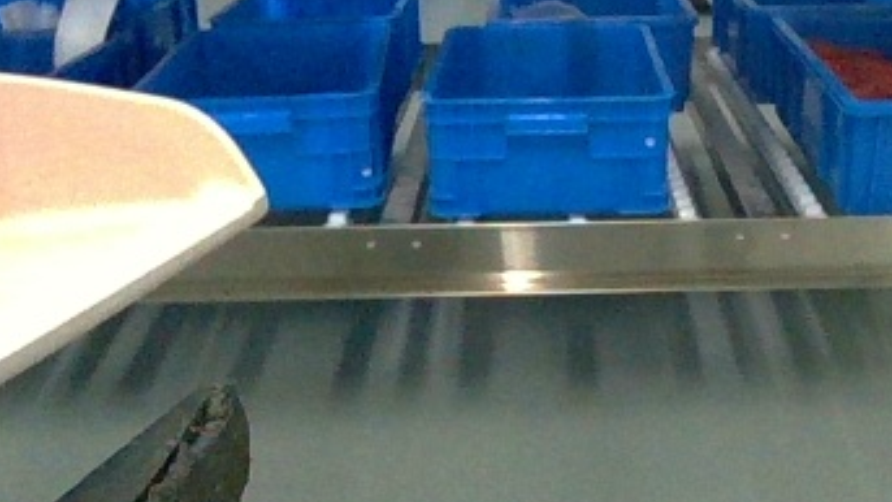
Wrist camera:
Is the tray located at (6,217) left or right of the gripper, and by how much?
Left by 17.1 cm
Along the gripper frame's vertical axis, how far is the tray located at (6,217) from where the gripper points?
Down by 8.5 cm
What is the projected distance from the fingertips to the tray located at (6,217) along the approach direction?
About 17.2 cm
